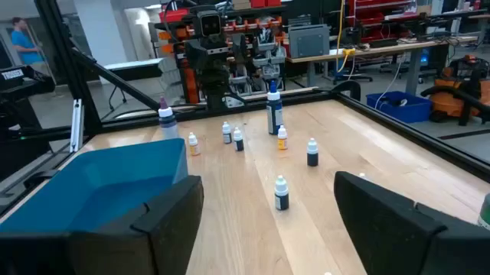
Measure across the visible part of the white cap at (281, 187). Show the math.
Actual span ≈ 2.5 cm
Edge pixels: (281, 176), (281, 195)
Span in pixels = 195 − 176 = 19 px
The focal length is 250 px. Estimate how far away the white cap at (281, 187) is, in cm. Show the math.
Depth = focal length × actual span / span in pixels = 250 × 2.5 / 19 = 32.9 cm
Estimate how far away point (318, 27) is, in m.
2.164
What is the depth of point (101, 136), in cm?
70.1
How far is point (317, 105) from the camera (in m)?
0.724
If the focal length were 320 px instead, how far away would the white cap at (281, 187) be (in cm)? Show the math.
Depth = focal length × actual span / span in pixels = 320 × 2.5 / 19 = 42.1 cm
